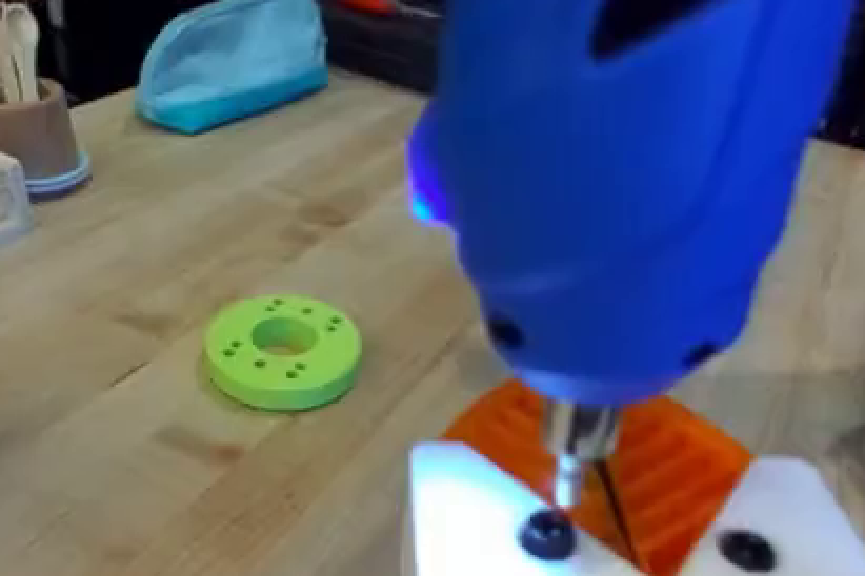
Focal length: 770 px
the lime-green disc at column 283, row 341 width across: 9 cm
